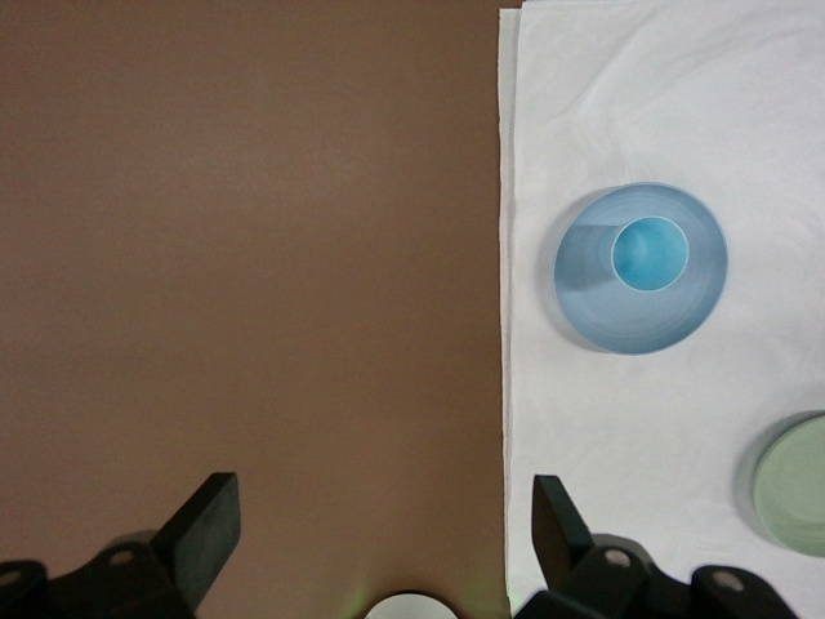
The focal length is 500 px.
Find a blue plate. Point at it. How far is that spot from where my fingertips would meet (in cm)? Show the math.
Where the fingertips would meet: pixel (385, 504), depth ≈ 16.4 cm
Blue plate: pixel (625, 319), depth ≈ 59.8 cm
Ahead = object depth - fingertip depth = 59.8 - 16.4 = 43.4 cm
Right of the fingertips ≈ 26.2 cm
Down from the fingertips ≈ -5.7 cm
Total distance = √(ahead² + right² + down²) = √(43.4² + 26.2² + (-5.7)²) = 51.0 cm
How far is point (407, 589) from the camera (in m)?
0.688
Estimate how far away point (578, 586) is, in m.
0.097
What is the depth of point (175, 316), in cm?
62.6
